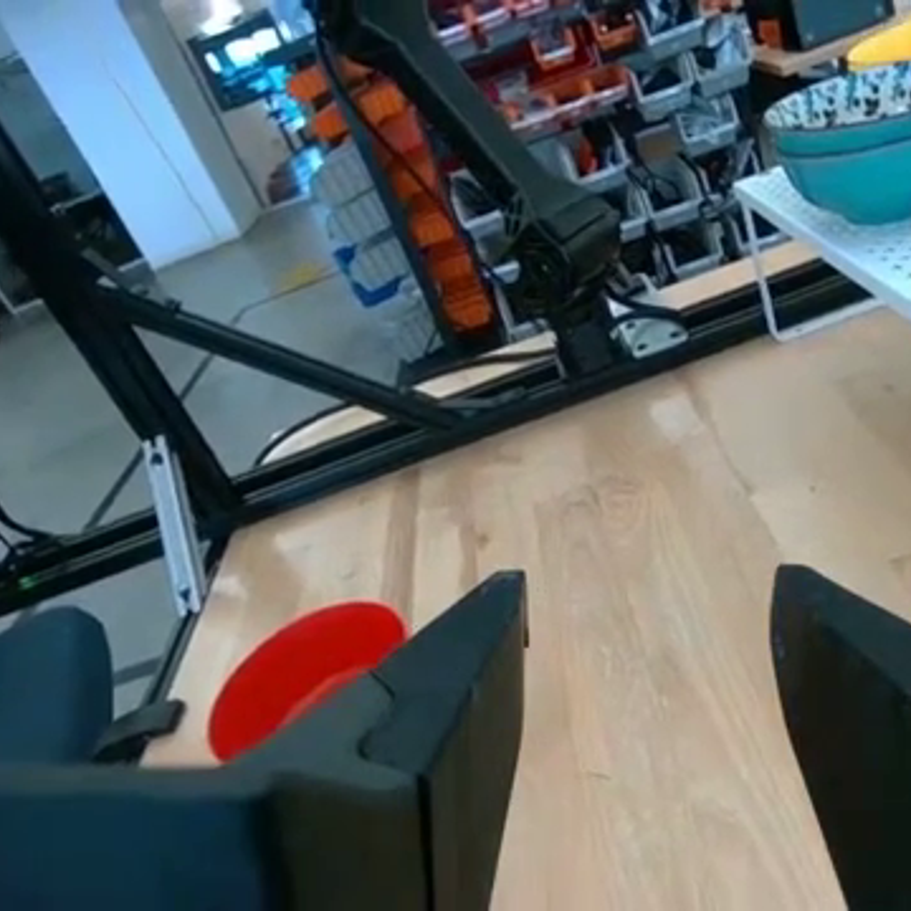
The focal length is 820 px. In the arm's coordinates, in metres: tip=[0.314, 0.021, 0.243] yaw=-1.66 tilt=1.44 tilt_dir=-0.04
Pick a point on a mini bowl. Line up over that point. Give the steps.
Mini bowl: at (876, 185)
Going straight down, the gripper lands: below the picture
Offset right in the picture ≈ 0.143 m
Offset up in the picture ≈ 0.366 m
Picture right, in the arm's axes = (cos(yaw), sin(yaw)) = (cos(-1.66), sin(-1.66)) = (-0.089, -0.996)
Picture up, in the arm's axes = (-sin(yaw), cos(yaw)) = (0.996, -0.089)
Move = offset right * picture right + offset up * picture up = 0.143 * (-0.089, -0.996) + 0.366 * (0.996, -0.089) = (0.352, -0.175) m
New position = tip + move = (0.314, 0.021) + (0.352, -0.175) = (0.666, -0.154) m
Distance to move = sqrt(0.352^2 + (-0.175)^2) = 0.393 m
Already lined up (within 0.02 m)? 0.393 >= 0.02, so no
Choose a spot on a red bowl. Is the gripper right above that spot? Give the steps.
Red bowl: at (332, 646)
Going straight down, the gripper lands: below the picture
Offset right in the picture ≈ -0.238 m
Offset up in the picture ≈ 0.298 m
Picture right, in the arm's axes = (cos(yaw), sin(yaw)) = (cos(-1.66), sin(-1.66)) = (-0.089, -0.996)
Picture up, in the arm's axes = (-sin(yaw), cos(yaw)) = (0.996, -0.089)
Move = offset right * picture right + offset up * picture up = -0.238 * (-0.089, -0.996) + 0.298 * (0.996, -0.089) = (0.318, 0.211) m
New position = tip + move = (0.314, 0.021) + (0.318, 0.211) = (0.632, 0.232) m
Distance to move = sqrt(0.318^2 + 0.211^2) = 0.382 m
Lined up (within 0.02 m)? 0.382 >= 0.02, so no
